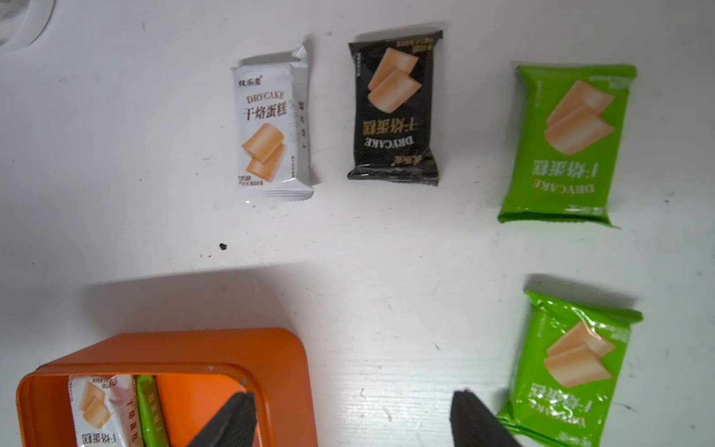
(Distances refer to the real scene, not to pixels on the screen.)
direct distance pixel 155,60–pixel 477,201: 24.6 cm
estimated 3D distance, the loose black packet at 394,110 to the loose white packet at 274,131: 7.5 cm
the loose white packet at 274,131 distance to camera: 19.1 cm
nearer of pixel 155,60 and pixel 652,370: pixel 652,370
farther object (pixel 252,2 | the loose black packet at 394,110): pixel 252,2
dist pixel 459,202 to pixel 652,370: 13.0 cm
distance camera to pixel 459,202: 18.1 cm
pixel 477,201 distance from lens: 17.9 cm
